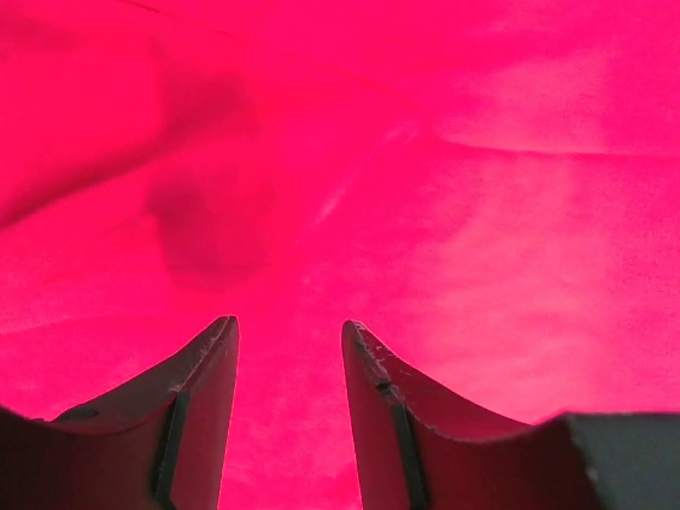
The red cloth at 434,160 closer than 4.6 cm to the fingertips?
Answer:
no
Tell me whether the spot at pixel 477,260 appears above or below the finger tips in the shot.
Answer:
above
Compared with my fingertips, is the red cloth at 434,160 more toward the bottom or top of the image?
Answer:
top
